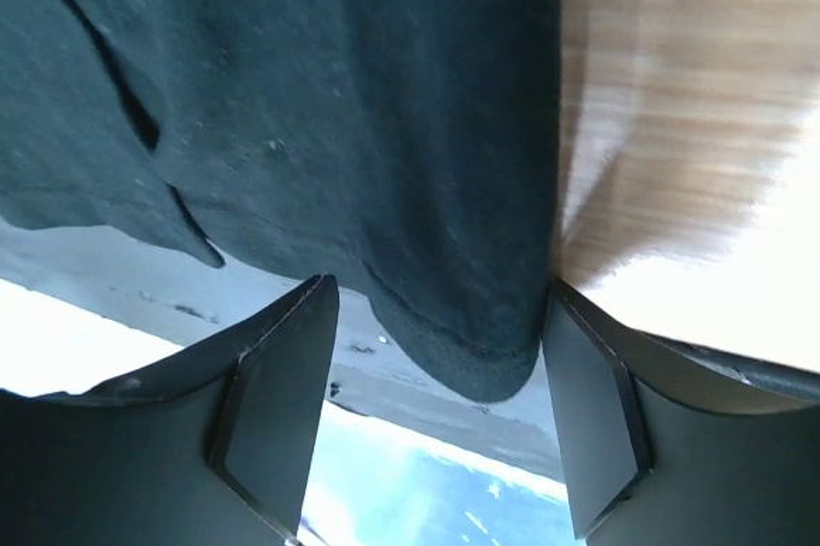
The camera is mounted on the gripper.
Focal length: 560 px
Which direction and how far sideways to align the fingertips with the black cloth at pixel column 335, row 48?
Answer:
My estimate is 19 mm to the left.
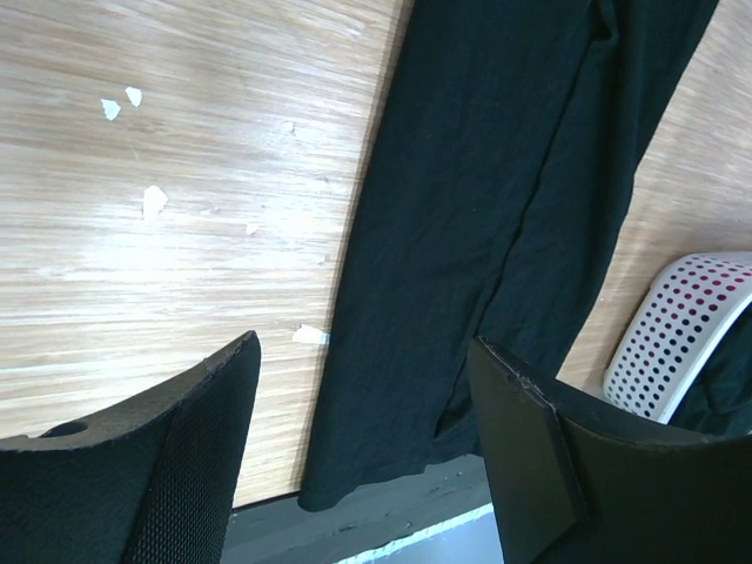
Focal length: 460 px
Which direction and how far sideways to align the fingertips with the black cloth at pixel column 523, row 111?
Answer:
My estimate is 94 mm to the right.
